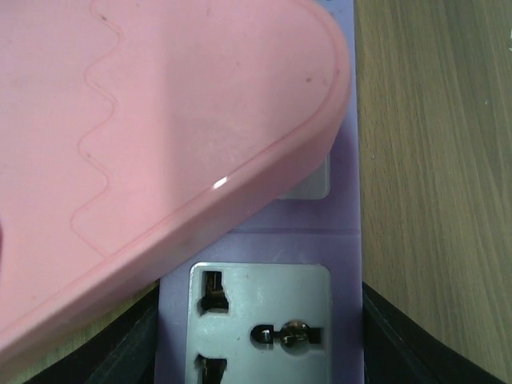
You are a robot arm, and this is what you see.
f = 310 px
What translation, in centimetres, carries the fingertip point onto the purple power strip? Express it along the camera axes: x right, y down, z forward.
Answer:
(0.8, -2.3, -1.8)
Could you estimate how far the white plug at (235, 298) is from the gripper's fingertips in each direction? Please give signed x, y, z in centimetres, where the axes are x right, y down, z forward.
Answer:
(-0.6, -0.7, -1.9)
